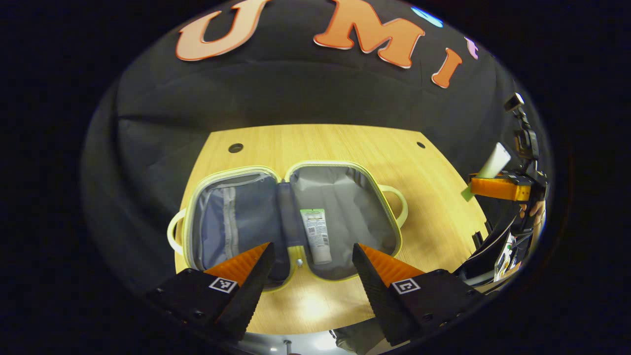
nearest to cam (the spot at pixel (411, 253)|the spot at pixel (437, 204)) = spot at pixel (411, 253)
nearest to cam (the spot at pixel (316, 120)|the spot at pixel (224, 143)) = spot at pixel (224, 143)
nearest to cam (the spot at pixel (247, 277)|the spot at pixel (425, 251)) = spot at pixel (247, 277)
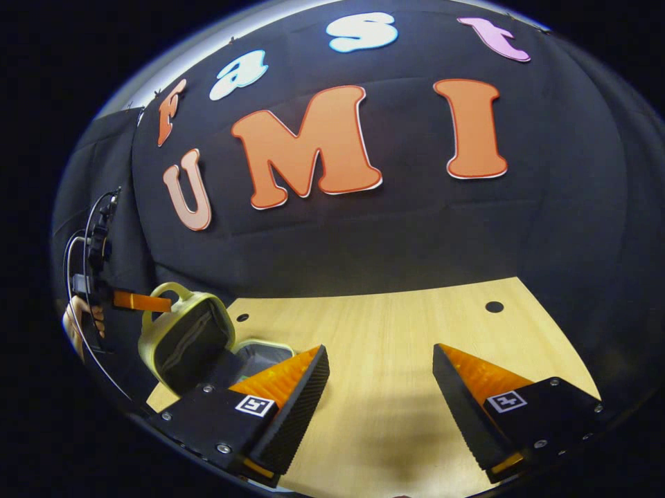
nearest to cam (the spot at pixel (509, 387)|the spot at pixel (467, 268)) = spot at pixel (509, 387)
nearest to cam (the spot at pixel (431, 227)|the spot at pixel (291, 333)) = spot at pixel (431, 227)
